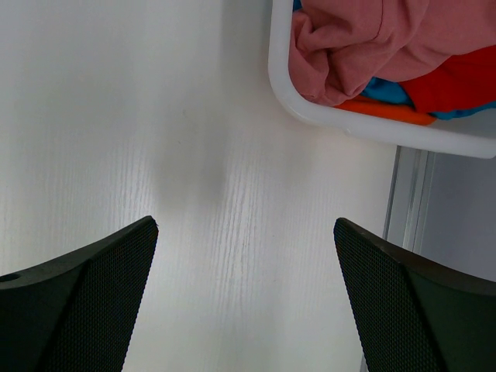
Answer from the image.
Query: How big is the gap between the gripper tips and the white plastic basket at column 469, row 136 in m? Roughly is fine. Just the number.
Result: 0.21
Query: The gripper must shift which way to line up with the red cloth at column 462, row 83, left or right?
Result: right
Query: how far forward must the claw go to be level with the red cloth at column 462, row 83
(Unit: m) Roughly is fine. Just the number.
Result: 0.14
